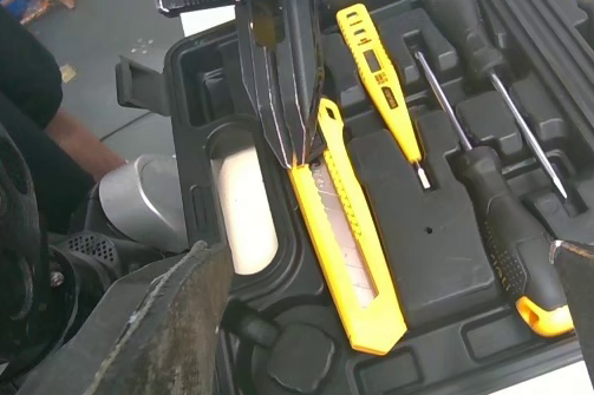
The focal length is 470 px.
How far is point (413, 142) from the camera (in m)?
0.222
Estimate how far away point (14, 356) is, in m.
0.237
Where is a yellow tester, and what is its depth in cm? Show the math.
Pixel: (380, 78)
Edges: (373, 103), (402, 90)
Apparent span = √((402 - 373)² + (103 - 90)²) = 32 px
True span ≈ 1.6 cm
Depth = focal length × true span / apparent span = 470 × 1.6 / 32 = 23.5 cm
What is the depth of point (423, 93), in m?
0.240
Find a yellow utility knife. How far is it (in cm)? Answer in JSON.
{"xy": [344, 268], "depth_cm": 19.7}
